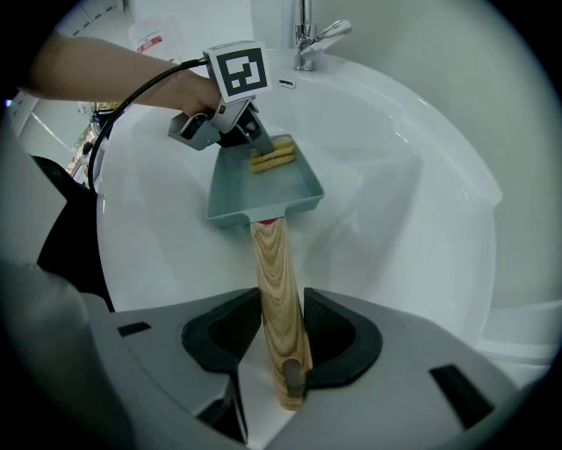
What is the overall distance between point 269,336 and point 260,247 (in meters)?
0.07

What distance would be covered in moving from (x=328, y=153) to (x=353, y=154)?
2.16 inches

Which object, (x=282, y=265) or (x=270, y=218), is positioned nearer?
(x=282, y=265)

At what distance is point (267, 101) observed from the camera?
26.9 cm

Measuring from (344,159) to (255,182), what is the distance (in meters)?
0.19

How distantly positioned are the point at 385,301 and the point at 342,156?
10.84 inches

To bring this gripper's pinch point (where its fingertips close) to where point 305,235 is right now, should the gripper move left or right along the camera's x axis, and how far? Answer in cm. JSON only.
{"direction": "right", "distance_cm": 4.3}

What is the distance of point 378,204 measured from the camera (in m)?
0.19

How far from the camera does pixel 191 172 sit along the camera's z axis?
26.8cm

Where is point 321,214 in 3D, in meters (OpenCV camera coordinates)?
(0.068, -0.017, 0.220)

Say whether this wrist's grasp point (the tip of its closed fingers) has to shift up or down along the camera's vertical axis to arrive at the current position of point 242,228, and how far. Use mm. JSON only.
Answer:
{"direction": "up", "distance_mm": 46}

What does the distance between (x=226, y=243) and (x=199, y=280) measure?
0.07m

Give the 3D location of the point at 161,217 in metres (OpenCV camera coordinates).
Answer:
(-0.252, -0.013, 0.220)

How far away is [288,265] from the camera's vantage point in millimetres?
111

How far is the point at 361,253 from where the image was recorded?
0.592 ft

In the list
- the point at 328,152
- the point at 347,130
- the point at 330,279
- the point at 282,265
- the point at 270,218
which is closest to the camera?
the point at 282,265

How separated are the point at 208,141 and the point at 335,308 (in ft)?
0.81

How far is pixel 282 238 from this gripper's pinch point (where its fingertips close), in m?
0.04

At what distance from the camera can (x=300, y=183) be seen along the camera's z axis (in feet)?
0.75

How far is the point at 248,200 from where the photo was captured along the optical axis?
221mm

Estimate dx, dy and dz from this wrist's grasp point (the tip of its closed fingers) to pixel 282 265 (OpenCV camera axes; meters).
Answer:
(0.007, -0.017, 0.003)

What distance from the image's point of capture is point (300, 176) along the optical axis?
235 millimetres

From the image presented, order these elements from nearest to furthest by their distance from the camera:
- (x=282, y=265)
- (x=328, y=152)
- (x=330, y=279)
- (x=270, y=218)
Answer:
(x=282, y=265), (x=270, y=218), (x=330, y=279), (x=328, y=152)

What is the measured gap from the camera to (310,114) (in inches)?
9.09

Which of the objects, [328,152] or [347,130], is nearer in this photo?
[347,130]

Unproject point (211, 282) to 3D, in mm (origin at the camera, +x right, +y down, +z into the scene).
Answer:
(-104, 86, 172)

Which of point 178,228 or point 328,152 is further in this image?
point 328,152
